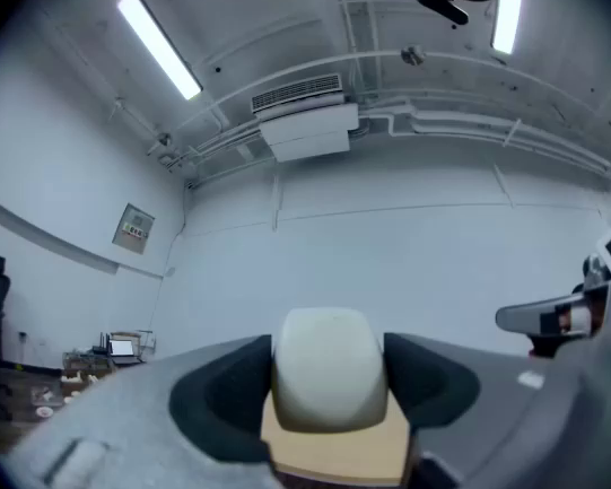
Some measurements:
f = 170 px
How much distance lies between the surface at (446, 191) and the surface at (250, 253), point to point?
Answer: around 200 cm
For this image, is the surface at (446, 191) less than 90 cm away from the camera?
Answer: no
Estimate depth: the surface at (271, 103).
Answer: around 120 cm
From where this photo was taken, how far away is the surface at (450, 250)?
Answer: around 111 cm
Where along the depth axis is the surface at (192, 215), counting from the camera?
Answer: around 220 cm
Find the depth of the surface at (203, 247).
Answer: around 189 cm
